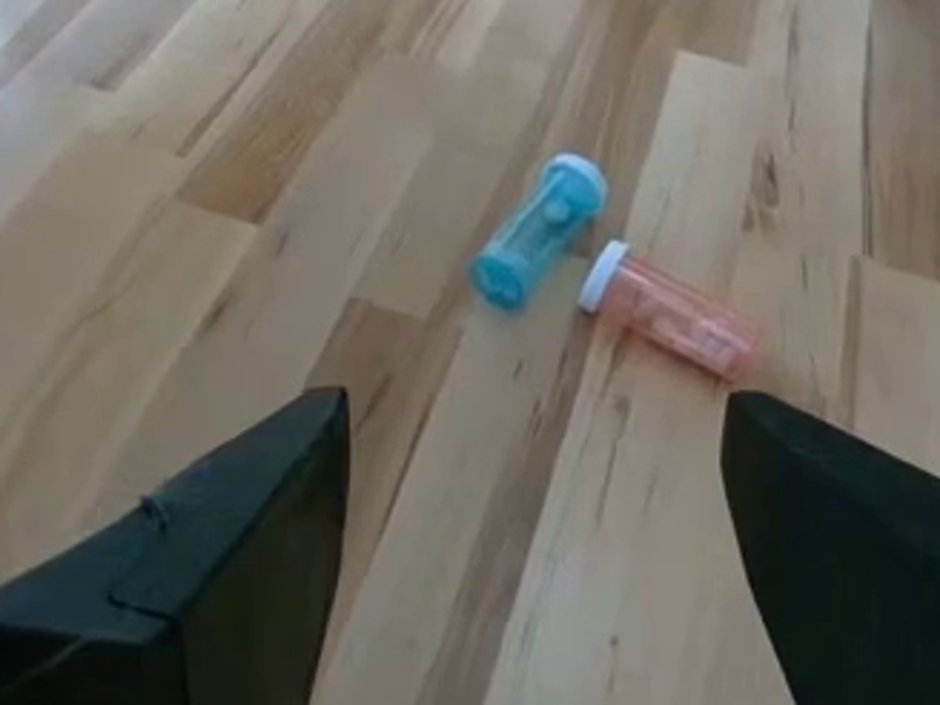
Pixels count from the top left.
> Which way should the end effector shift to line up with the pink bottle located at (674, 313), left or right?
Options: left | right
right
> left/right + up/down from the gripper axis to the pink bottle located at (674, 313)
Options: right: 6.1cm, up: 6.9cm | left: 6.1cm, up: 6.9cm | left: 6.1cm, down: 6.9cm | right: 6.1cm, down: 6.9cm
right: 6.1cm, down: 6.9cm
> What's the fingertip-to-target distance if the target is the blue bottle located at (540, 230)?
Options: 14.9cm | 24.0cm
24.0cm
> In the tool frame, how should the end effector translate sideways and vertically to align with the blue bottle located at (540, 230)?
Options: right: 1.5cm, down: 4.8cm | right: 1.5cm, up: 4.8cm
right: 1.5cm, down: 4.8cm
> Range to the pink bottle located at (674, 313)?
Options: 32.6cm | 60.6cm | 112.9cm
32.6cm
